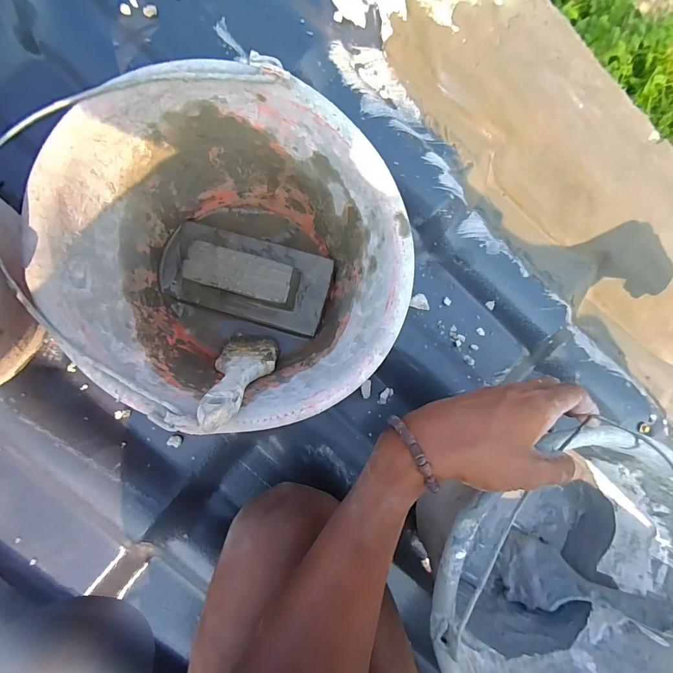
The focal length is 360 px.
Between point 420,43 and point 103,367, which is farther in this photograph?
point 420,43

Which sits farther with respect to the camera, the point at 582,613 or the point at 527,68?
the point at 527,68

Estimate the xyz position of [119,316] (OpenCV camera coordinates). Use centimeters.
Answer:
(-16.5, -1.5, 27.6)

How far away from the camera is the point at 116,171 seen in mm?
266

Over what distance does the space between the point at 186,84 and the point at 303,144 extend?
0.086 m

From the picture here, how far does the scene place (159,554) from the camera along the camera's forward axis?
40.6 centimetres

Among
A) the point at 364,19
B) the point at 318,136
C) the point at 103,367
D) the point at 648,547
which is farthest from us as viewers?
the point at 364,19

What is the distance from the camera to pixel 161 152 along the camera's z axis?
281 millimetres

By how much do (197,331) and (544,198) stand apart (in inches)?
17.96

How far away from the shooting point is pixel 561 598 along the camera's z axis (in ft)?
1.245

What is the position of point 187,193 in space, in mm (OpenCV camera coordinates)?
(-138, -132, 337)

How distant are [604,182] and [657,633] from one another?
47.8cm

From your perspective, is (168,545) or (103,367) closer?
(103,367)

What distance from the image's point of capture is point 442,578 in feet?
0.904

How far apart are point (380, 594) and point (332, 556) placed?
56mm

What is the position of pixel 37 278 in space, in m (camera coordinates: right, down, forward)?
(-0.180, -0.035, 0.219)

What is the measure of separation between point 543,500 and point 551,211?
362 mm

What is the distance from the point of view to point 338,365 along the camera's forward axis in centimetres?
27.8

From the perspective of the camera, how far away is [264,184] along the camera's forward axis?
0.346m

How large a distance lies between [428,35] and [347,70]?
0.107 meters

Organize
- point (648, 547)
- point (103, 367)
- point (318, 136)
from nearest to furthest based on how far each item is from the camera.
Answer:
1. point (103, 367)
2. point (318, 136)
3. point (648, 547)

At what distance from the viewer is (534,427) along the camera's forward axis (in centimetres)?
24.2

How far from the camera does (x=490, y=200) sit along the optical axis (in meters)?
0.492
